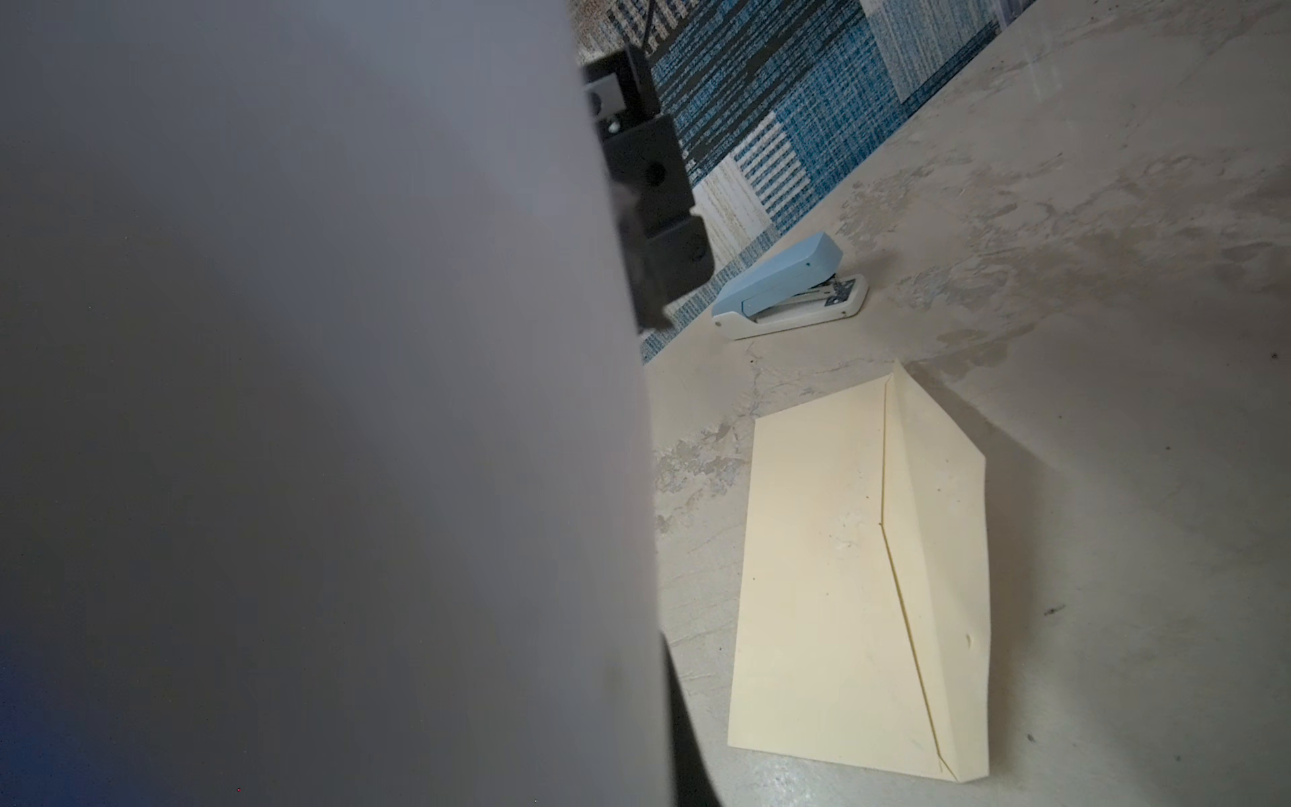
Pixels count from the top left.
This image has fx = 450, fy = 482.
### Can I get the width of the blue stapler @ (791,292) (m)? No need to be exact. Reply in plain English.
The blue stapler @ (791,292) measures 0.07 m across.

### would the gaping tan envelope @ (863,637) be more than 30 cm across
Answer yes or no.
No

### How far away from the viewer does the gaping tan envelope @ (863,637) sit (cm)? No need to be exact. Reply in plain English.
From the lens, the gaping tan envelope @ (863,637) is about 24 cm away.

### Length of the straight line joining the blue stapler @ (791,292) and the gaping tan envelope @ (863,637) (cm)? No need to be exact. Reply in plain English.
The Euclidean distance from the blue stapler @ (791,292) to the gaping tan envelope @ (863,637) measures 27 cm.

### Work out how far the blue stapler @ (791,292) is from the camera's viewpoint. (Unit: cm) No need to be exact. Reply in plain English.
From the lens, the blue stapler @ (791,292) is about 41 cm away.

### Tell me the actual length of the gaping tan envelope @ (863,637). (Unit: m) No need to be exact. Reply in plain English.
The true length of the gaping tan envelope @ (863,637), not its pixel size, is 0.22 m.

